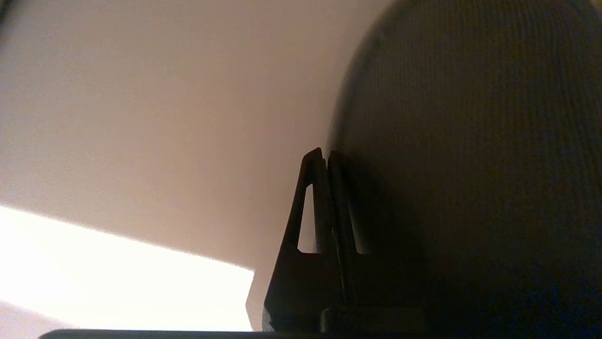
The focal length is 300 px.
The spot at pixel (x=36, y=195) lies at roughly 0.13 m from the camera.
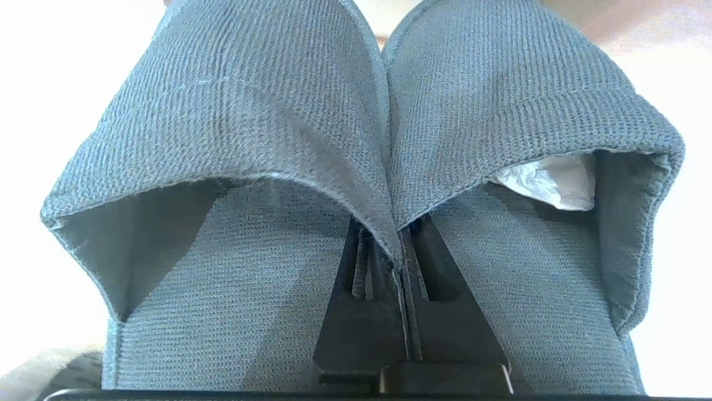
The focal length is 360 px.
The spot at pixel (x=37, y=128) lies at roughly 0.49 m from the camera.
